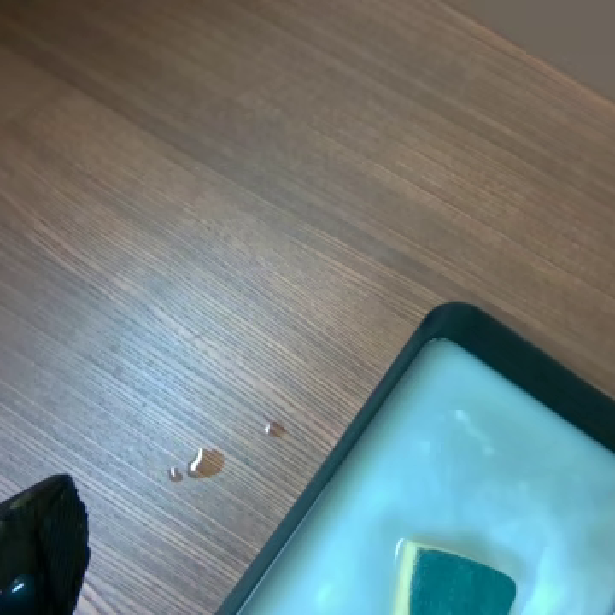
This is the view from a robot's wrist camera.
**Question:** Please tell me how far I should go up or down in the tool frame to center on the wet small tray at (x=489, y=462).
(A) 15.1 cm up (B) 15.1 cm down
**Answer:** (B)

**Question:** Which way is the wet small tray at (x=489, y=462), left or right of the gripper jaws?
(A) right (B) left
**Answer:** (A)

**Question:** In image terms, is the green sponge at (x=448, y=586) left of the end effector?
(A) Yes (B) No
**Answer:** (B)

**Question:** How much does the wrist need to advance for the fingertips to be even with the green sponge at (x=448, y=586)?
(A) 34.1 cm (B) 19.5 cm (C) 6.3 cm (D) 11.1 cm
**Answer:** (D)

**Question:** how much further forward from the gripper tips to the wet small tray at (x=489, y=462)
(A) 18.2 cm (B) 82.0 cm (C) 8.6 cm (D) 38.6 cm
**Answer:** (A)

